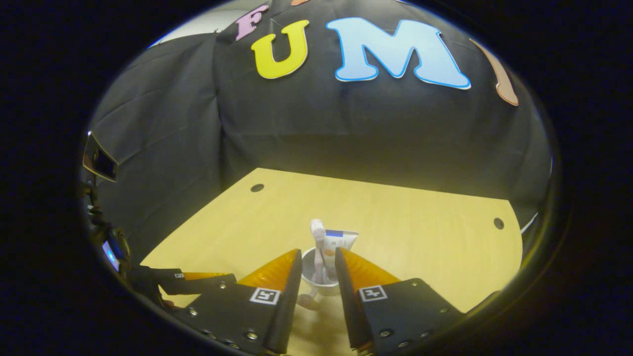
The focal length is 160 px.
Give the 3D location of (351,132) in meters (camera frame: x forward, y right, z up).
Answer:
(0.448, 0.103, 0.171)

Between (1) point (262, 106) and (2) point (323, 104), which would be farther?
(1) point (262, 106)

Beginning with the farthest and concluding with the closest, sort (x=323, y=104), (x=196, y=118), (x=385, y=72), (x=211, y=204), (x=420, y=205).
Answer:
(x=196, y=118) → (x=211, y=204) → (x=323, y=104) → (x=420, y=205) → (x=385, y=72)

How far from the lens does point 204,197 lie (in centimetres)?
70.2

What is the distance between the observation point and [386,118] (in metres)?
0.371

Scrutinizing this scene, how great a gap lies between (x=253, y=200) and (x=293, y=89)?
0.449 metres

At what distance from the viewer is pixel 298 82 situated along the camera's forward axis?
42.4 centimetres

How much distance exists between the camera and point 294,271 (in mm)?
102

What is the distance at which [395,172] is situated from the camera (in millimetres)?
454

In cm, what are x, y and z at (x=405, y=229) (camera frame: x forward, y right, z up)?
(32.3, 21.1, -12.8)

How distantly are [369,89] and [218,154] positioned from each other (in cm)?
81.3

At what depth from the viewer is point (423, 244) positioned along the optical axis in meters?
0.274

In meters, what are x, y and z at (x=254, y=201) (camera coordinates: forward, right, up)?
(0.497, -0.208, -0.072)

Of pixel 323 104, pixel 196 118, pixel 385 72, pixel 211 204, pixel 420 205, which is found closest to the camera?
pixel 385 72

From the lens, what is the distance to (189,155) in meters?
0.585

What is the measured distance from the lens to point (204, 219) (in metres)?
0.428

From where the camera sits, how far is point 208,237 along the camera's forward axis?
35.7cm

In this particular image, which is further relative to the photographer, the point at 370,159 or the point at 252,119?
the point at 252,119

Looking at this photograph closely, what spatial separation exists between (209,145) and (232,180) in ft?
0.933

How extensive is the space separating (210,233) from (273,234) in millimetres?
209

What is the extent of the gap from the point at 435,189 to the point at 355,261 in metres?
0.458

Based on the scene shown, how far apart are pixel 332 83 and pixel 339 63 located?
0.080 meters
